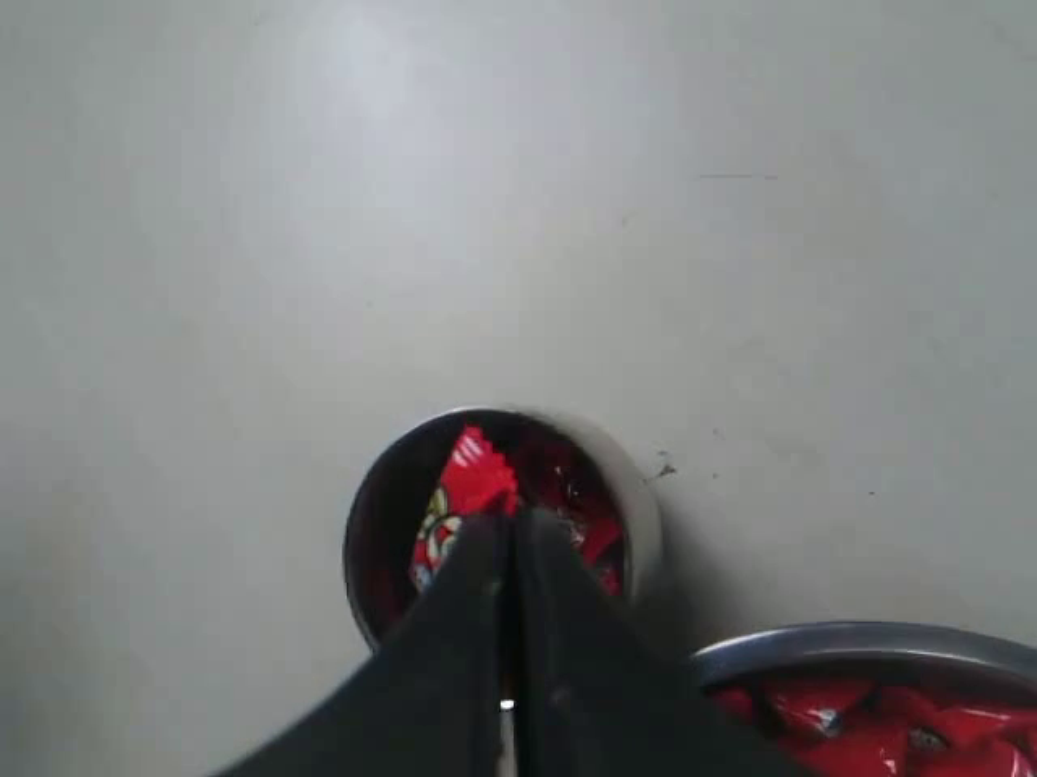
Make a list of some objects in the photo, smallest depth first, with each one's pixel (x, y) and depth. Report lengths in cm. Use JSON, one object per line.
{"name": "metal bowl", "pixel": [960, 661], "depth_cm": 18.9}
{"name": "metal bowl", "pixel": [386, 512], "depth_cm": 19.7}
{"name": "red candy wrapper", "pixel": [960, 724], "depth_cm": 19.9}
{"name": "red candy wrapper", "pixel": [806, 706], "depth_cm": 20.8}

